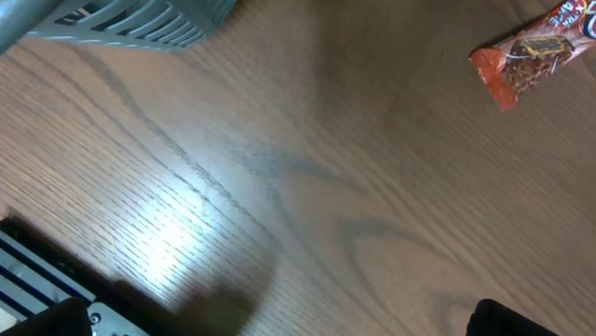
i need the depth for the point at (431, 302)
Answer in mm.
353 millimetres.
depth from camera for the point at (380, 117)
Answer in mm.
329 millimetres.
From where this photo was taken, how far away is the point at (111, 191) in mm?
329 millimetres.
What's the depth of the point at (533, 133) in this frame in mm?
336 millimetres.
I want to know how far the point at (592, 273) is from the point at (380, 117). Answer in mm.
236 millimetres.
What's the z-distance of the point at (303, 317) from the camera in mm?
350 millimetres.
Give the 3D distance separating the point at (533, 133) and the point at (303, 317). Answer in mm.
250 millimetres.
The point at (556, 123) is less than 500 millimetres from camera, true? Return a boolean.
True
